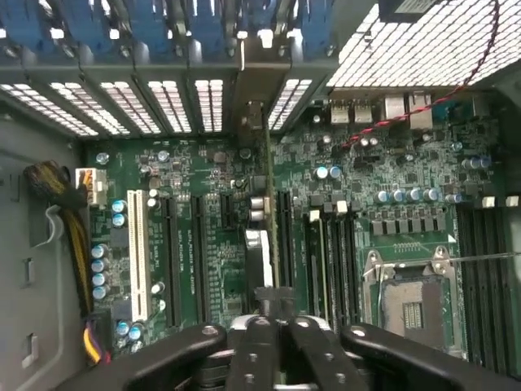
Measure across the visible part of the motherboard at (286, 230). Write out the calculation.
True span ~ 27.7 cm
Opposite edges: (90, 229), (457, 231)
Apparent span = sqrt((457 - 90)**2 + (231 - 229)**2) = 367 px
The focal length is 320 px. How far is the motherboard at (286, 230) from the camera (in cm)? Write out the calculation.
Distance from the camera = focal length * true span / apparent span = 320 * 27.7 / 367 = 24.2 cm
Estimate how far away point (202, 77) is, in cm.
13.7
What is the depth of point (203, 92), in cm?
15.4
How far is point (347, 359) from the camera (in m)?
0.085
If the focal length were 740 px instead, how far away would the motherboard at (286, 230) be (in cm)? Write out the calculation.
Distance from the camera = focal length * true span / apparent span = 740 * 27.7 / 367 = 55.9 cm
